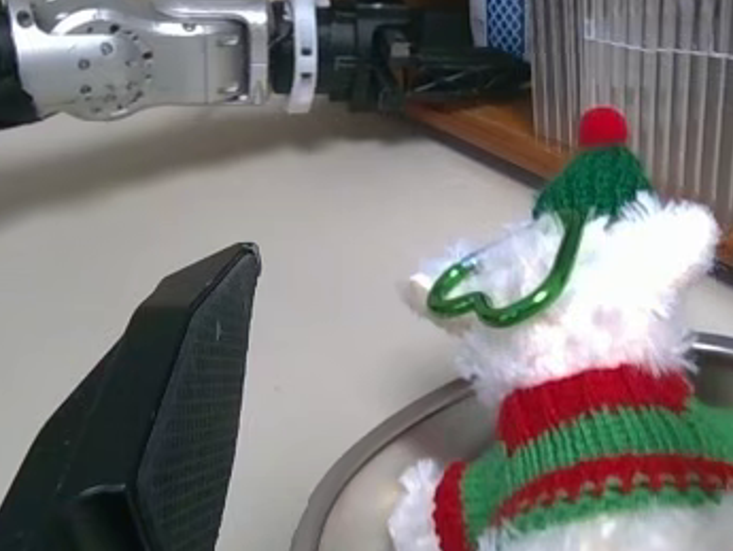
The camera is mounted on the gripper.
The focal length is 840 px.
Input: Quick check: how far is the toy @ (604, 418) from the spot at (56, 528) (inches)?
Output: 5.1
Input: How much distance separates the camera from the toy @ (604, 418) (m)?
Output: 0.175
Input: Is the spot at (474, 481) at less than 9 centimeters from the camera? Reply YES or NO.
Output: NO
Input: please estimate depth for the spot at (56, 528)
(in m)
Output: 0.068
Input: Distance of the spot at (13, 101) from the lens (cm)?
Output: 37.1
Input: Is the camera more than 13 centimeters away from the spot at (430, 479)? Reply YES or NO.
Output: YES
